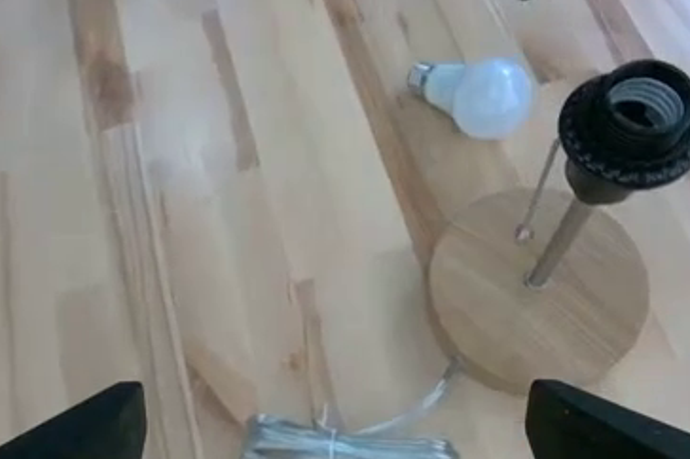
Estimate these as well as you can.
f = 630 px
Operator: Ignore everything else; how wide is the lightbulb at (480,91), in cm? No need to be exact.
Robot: Edge to edge, the lightbulb at (480,91) spans 5 cm.
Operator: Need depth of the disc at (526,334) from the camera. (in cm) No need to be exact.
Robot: The z-distance from the camera to the disc at (526,334) is 40 cm.
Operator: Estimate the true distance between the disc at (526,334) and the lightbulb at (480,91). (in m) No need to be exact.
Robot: The lightbulb at (480,91) lies at a distance from the disc at (526,334) of about 0.18 m.
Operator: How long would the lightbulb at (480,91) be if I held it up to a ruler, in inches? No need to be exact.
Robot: The actual length of the lightbulb at (480,91) is close to 3 in.
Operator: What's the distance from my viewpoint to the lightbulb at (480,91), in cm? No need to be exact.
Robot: The lightbulb at (480,91) sits 45 cm from the camera.
